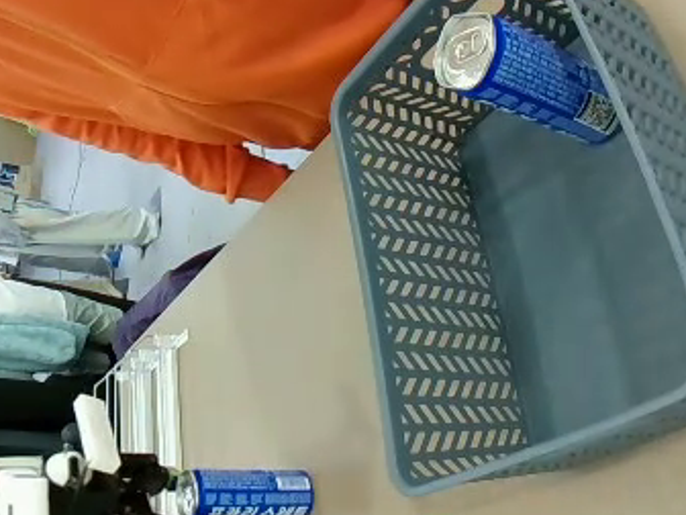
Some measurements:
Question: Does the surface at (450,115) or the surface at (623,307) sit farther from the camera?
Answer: the surface at (450,115)

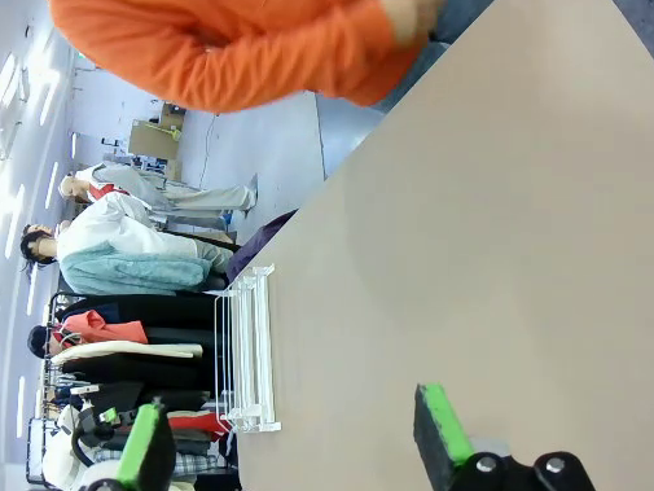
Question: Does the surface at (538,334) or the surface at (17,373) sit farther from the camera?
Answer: the surface at (17,373)

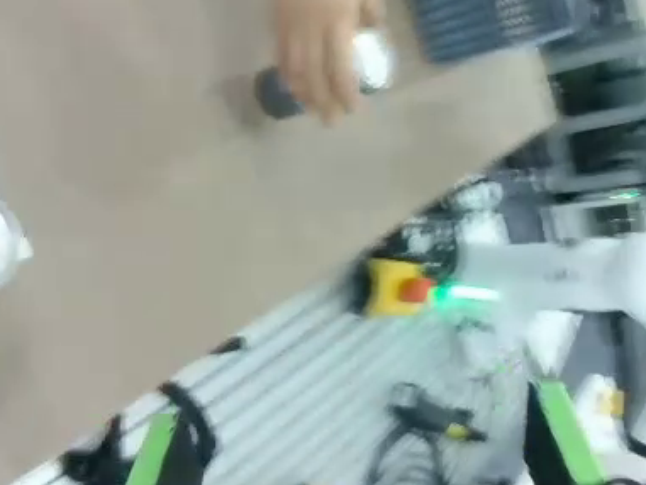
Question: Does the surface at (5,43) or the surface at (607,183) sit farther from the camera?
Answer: the surface at (607,183)

